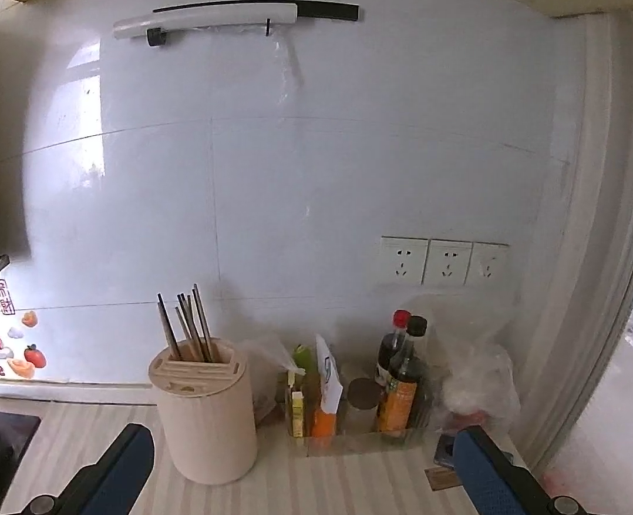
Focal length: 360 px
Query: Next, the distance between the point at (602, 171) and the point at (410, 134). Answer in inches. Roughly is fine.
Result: 14
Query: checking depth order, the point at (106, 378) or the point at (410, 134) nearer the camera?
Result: point at (410, 134)
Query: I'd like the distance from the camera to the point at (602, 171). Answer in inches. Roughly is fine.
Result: 19
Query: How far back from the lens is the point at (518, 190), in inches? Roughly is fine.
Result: 21
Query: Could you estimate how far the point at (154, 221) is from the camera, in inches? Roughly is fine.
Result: 19
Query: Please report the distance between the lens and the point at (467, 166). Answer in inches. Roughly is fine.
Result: 20
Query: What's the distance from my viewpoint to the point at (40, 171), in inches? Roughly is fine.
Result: 17
